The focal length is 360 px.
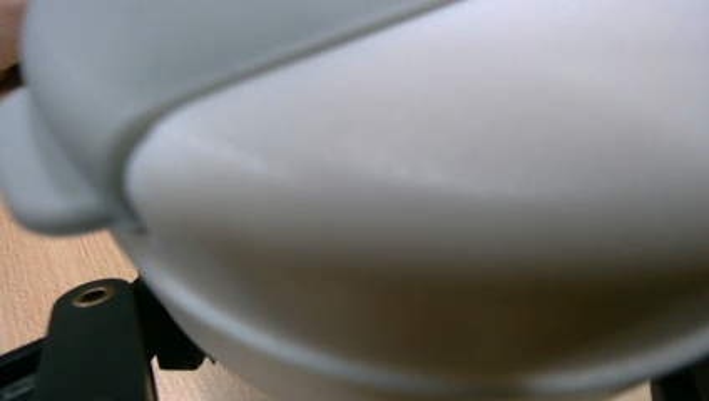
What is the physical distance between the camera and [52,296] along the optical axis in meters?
0.144

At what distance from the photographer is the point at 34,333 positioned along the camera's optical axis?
0.418ft

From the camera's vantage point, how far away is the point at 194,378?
4.06 inches

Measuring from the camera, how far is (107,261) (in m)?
0.153

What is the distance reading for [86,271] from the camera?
151mm

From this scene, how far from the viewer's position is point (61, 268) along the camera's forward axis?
15.2 cm

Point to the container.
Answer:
(418, 191)

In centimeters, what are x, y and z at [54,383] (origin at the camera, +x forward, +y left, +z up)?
(4.7, 3.9, -2.4)

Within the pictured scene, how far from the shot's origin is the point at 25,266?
0.501 ft

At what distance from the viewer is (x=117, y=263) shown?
0.152m

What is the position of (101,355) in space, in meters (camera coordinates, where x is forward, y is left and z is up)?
(0.052, 0.036, -0.022)
